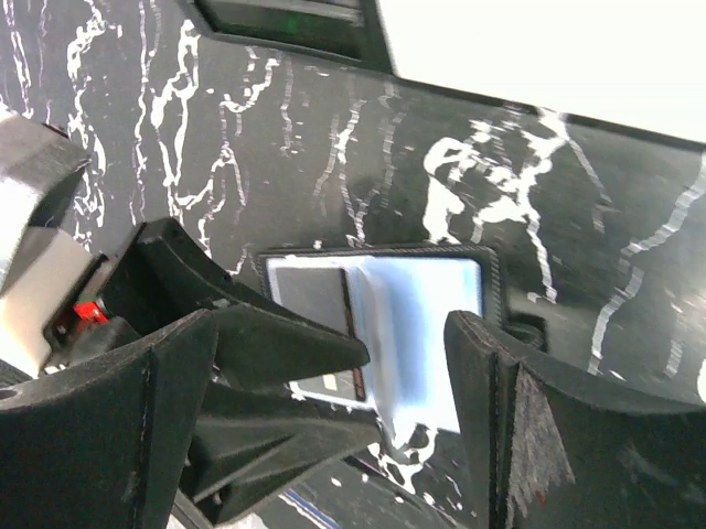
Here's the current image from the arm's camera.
What distance separates point (555, 152) from the camera (metres)? Round it.
roughly 0.18 meters
What distance separates point (552, 510) from the camera (metres)? Round it.
roughly 0.08 meters
What distance separates point (190, 303) from the camera (metres)? Round it.
roughly 0.19 meters
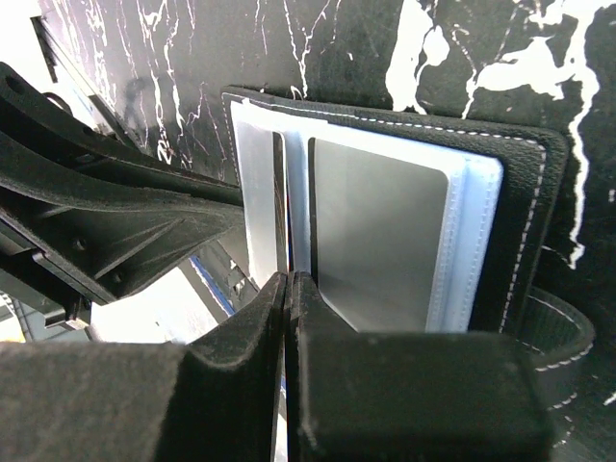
What distance separates point (120, 26) from the camera (metres)? Round it.
roughly 0.27 meters
What distance separates point (258, 255) from the camera (metres)? Round it.
roughly 0.20 meters
What distance separates point (288, 258) from the camera (metres)? Round it.
roughly 0.17 meters
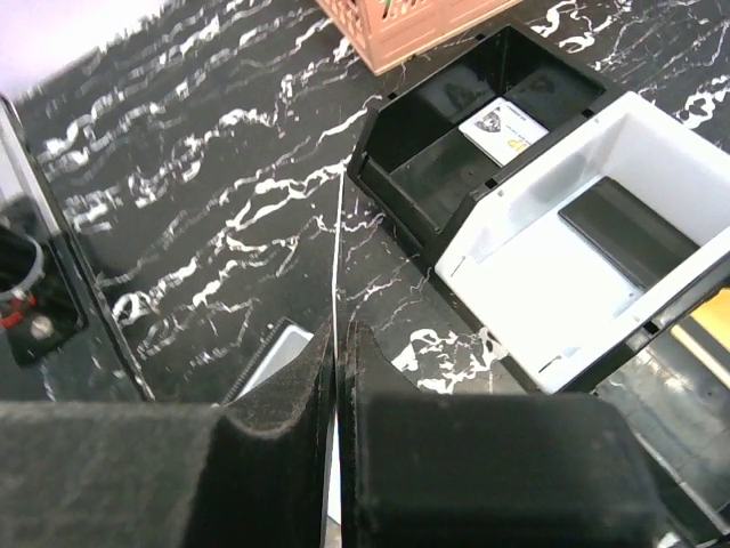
What distance separates point (326, 64) from the camera (metres)? Round it.
roughly 0.49 meters
What distance separates point (32, 179) from the camera (metres)? Round it.
roughly 0.50 meters
What distance separates point (548, 171) from the camera (metres)? Round it.
roughly 0.31 meters
